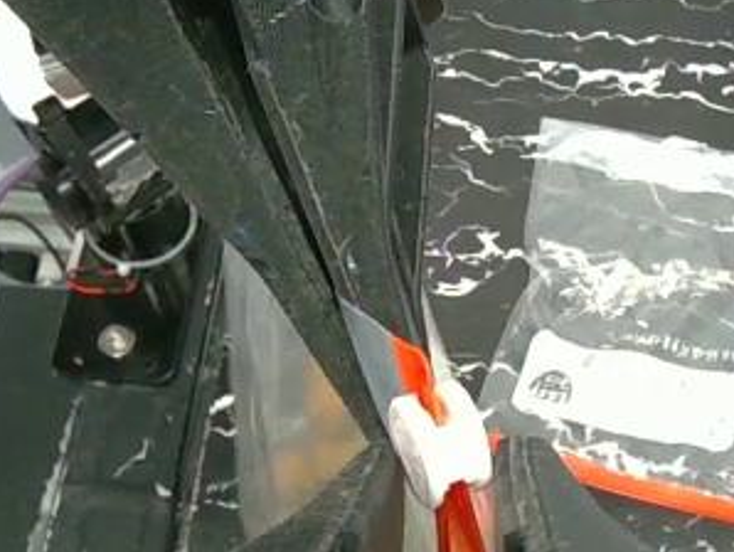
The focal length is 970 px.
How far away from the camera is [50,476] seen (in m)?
0.553

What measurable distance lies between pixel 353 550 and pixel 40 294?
0.538m

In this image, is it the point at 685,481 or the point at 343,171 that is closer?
the point at 343,171

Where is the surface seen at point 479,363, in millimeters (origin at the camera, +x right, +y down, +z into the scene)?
(68, 53, 581)

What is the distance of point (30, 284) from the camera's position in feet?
2.005

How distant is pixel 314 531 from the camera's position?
0.102 metres

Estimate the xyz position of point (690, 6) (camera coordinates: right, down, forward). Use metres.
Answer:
(0.244, -0.203, 0.718)

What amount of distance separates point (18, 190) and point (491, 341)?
1.017 feet

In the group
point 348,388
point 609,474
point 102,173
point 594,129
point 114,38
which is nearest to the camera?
point 114,38

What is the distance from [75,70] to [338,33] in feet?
0.115

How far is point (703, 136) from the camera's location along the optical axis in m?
0.660

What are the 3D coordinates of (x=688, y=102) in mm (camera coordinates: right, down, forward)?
(228, -124, 674)

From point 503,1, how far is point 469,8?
2.7 cm

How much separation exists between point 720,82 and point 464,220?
0.224 meters

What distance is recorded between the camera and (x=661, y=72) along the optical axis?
688 millimetres

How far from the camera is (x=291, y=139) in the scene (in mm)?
143

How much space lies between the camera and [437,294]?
60.4 centimetres

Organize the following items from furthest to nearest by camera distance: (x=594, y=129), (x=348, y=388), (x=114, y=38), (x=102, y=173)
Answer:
(x=594, y=129)
(x=102, y=173)
(x=348, y=388)
(x=114, y=38)

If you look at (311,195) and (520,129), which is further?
(520,129)

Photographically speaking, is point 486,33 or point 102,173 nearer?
point 102,173

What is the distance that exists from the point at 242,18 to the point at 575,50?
1.969 feet

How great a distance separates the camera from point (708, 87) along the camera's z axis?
68.0 cm

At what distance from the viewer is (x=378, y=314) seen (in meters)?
0.156
